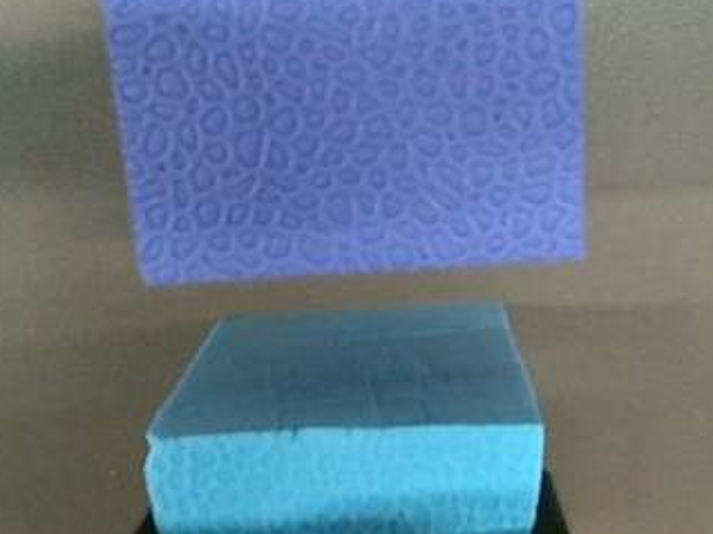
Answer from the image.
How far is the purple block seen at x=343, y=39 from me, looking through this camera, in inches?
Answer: 4.0 inches.
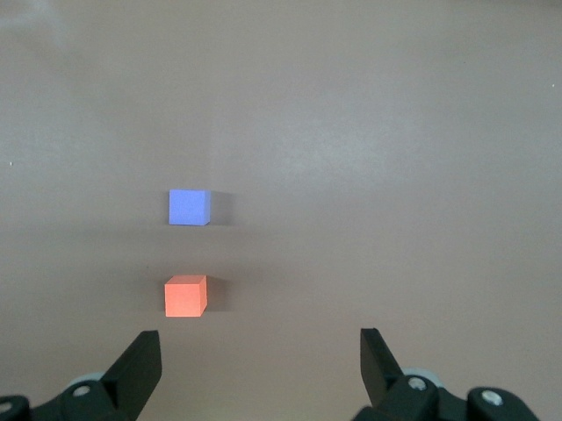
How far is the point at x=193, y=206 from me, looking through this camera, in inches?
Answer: 22.9 inches.
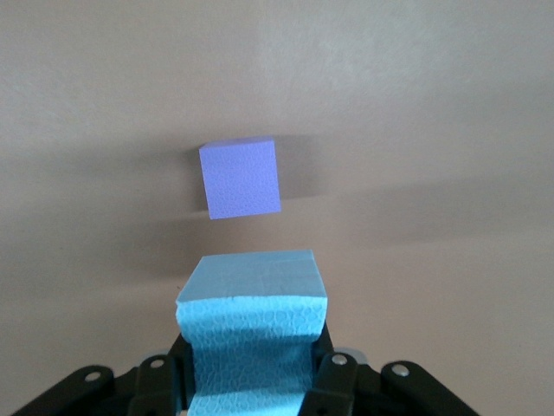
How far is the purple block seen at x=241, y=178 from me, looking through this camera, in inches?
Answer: 10.5 inches.
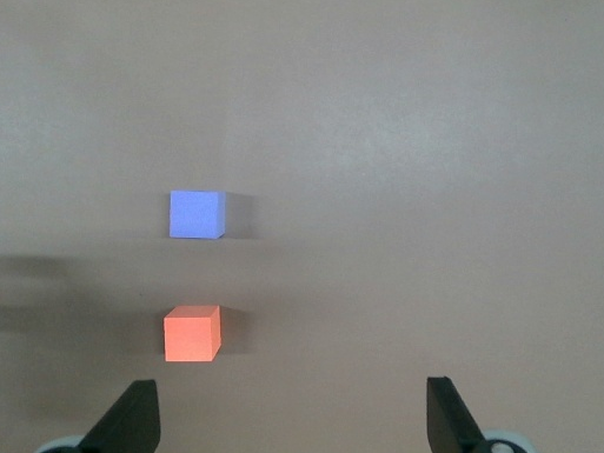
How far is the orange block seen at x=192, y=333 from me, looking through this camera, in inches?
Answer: 24.0 inches.
